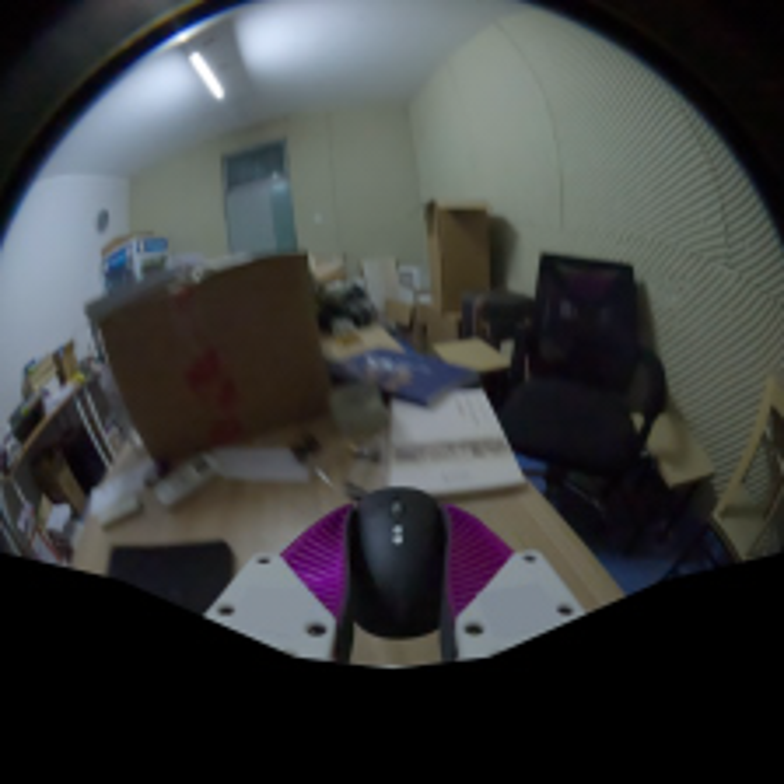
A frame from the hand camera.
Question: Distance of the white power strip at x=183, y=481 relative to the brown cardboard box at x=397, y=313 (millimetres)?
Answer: 2612 millimetres

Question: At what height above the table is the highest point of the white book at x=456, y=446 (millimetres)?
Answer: It reaches 19 millimetres.

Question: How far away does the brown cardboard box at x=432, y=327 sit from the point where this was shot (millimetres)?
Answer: Estimated at 2319 millimetres.

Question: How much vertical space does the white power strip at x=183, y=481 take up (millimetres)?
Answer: It stands 18 millimetres high.

